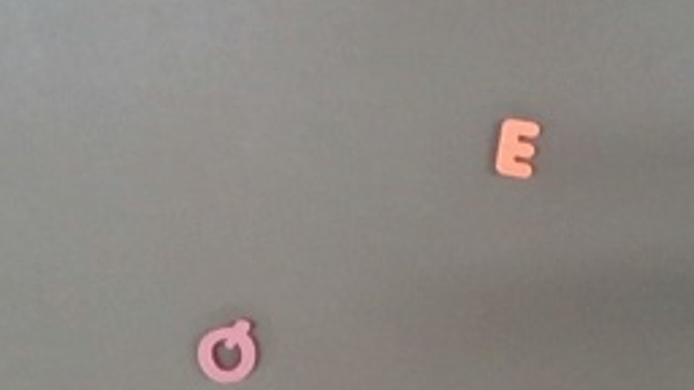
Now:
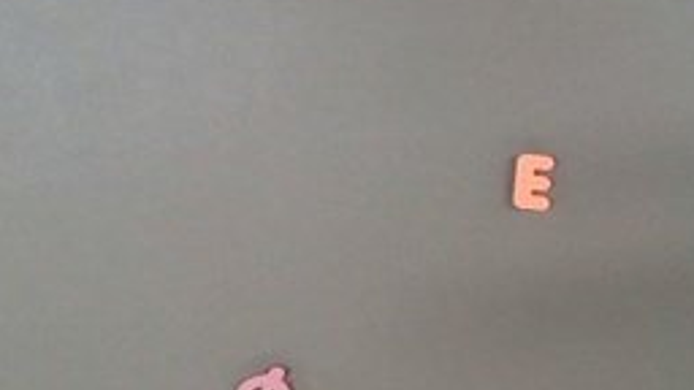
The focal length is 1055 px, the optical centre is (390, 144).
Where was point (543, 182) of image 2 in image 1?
[527, 149]
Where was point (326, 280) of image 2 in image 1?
[299, 235]
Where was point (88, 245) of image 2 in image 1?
[56, 184]
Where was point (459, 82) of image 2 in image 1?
[449, 41]
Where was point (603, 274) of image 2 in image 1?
[582, 248]
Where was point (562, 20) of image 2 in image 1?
out of view
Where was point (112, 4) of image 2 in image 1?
out of view
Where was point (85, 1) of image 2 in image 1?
out of view
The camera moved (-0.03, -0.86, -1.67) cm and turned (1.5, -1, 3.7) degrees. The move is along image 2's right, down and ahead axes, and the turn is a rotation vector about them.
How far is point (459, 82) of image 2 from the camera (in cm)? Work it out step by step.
Match in image 1: (449, 41)
Lens distortion: small
With the camera's turn undone = (449, 41) rotated by (-1.5, 1, -3.7) degrees = (461, 65)
Parallax in y = 65 − 82 = -17 px
Pixels from centre = 65 − 144 = -79 px
Depth = (focal length × move down − pixels from centre × move ahead) / parallax = (1055 × (-0.86) − (-79) × (-1.67)) / (-17) = (-907.3 − 131.93) / (-17) = -1039.23 / (-17) = 61.1 cm
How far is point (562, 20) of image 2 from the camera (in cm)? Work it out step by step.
Match in image 1: out of view, so can't triangulate
Depth ≈ 61.0 cm
